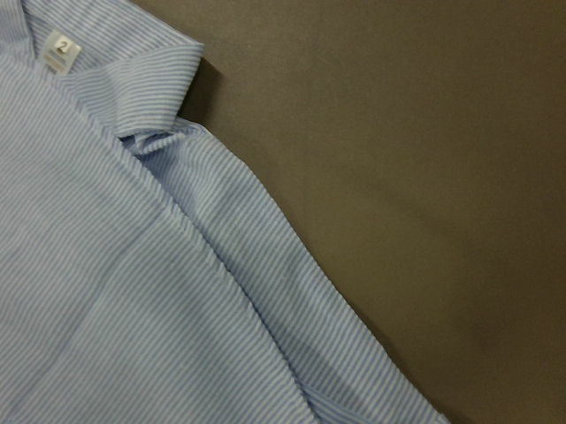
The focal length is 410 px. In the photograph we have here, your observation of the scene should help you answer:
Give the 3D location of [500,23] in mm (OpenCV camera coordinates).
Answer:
(97, -84, 183)

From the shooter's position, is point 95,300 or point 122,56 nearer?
point 95,300

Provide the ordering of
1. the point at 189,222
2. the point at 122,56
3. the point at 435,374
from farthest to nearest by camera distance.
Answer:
the point at 122,56, the point at 189,222, the point at 435,374

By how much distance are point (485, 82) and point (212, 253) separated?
0.145 meters

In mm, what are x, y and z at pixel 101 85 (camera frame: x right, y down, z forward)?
(-101, -70, 226)

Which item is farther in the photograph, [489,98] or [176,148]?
[176,148]

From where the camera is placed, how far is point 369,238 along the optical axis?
7.21 inches

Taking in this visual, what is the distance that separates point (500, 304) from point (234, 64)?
0.166 m

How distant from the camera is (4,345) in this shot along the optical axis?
8.03 inches

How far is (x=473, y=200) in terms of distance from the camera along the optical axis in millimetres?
176

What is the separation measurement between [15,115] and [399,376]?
0.243 metres

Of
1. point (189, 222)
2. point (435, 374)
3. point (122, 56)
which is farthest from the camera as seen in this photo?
point (122, 56)

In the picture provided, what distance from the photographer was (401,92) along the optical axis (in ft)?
0.618

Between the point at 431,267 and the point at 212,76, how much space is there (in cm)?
14.2

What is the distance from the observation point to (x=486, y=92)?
7.09 inches

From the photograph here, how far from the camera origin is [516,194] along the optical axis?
17.2 cm

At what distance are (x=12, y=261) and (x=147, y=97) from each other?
10.9cm

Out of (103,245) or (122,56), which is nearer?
(103,245)

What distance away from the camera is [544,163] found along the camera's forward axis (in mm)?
171

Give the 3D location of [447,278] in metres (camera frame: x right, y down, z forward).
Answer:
(0.069, 0.029, 0.174)

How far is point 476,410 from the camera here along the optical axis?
165mm

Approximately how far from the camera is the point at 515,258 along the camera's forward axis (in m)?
0.169

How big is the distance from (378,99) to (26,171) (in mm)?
187
